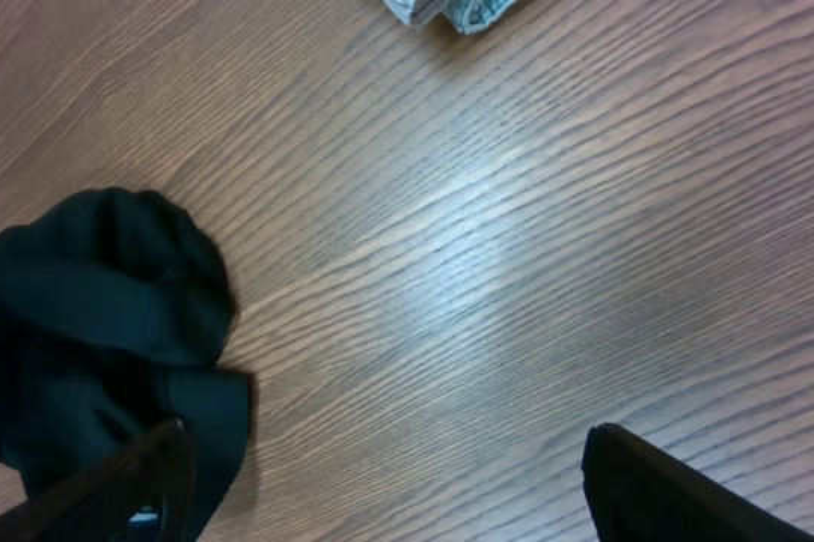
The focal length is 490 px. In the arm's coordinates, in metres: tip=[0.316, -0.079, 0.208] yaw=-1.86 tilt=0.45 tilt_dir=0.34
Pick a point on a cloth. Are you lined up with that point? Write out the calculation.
Cloth: at (82, 345)
Going straight down, the gripper lands at: (485, 302)
Gap right in the picture ≈ -0.257 m
Gap up in the picture ≈ -0.033 m
Picture right, in the arm's axes = (cos(yaw), sin(yaw)) = (cos(-1.86), sin(-1.86)) = (-0.285, -0.958)
Picture up, in the arm's axes = (-sin(yaw), cos(yaw)) = (0.958, -0.285)
Move = gap right × picture right + gap up × picture up = -0.257 × (-0.285, -0.958) + (-0.033) × (0.958, -0.285) = (0.042, 0.256) m
Target = tip + move = (0.316, -0.079) + (0.042, 0.256) = (0.358, 0.177) m
Length of the move = √(0.042² + 0.256²) = 0.259 m
Lined up (within 0.02 m)? 0.259 ≥ 0.02, so no
